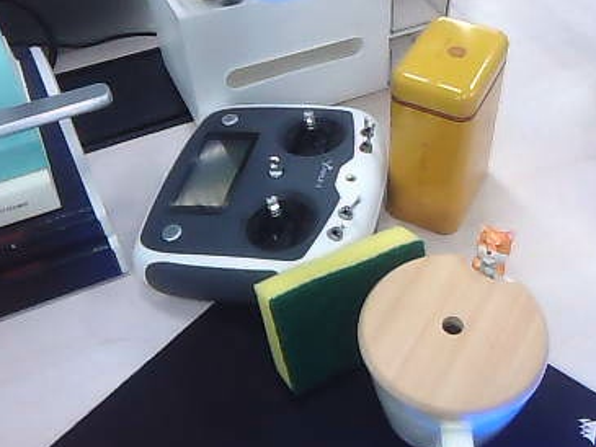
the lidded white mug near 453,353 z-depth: 0.389 m
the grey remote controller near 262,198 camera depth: 0.514 m
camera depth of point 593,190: 0.575 m
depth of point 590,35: 0.712 m
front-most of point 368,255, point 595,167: point 368,255
